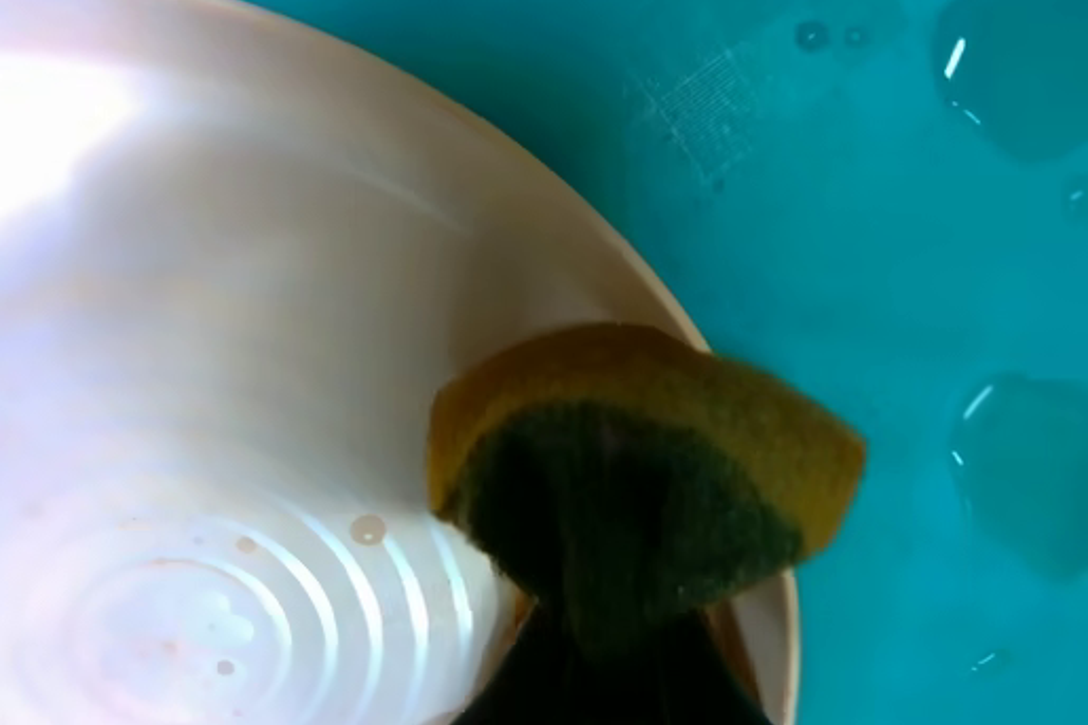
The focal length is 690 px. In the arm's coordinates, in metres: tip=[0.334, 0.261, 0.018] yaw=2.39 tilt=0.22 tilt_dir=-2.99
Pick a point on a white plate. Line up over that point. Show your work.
White plate: at (252, 235)
Going straight down, the gripper lands at: (593, 524)
Offset right in the picture ≈ -0.048 m
Offset up in the picture ≈ 0.048 m
Picture right, in the arm's axes = (cos(yaw), sin(yaw)) = (cos(2.39), sin(2.39)) = (-0.731, 0.683)
Picture up, in the arm's axes = (-sin(yaw), cos(yaw)) = (-0.683, -0.731)
Move = offset right × picture right + offset up × picture up = -0.048 × (-0.731, 0.683) + 0.048 × (-0.683, -0.731) = (0.002, -0.068) m
Goal = tip + move = (0.334, 0.261) + (0.002, -0.068) = (0.336, 0.193) m
Length of the move = √(0.002² + (-0.068)²) = 0.068 m
Lined up already (within 0.02 m)? 0.068 ≥ 0.02, so no
